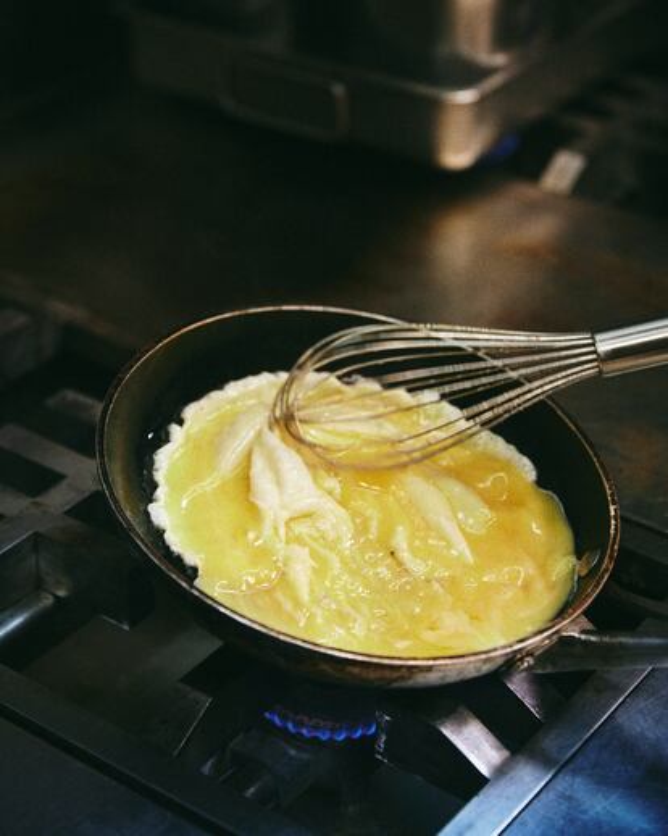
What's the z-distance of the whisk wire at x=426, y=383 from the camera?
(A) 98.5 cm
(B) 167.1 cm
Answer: (A) 98.5 cm
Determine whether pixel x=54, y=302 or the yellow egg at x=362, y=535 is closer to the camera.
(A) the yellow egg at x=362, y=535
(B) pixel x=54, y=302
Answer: (A) the yellow egg at x=362, y=535
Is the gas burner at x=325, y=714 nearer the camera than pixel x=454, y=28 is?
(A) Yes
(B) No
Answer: (A) Yes
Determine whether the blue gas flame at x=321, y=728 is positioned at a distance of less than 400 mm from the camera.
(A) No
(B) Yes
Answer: (A) No
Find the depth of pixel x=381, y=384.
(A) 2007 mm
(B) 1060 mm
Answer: (B) 1060 mm
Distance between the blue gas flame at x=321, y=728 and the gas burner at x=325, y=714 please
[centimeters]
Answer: 0.7 cm
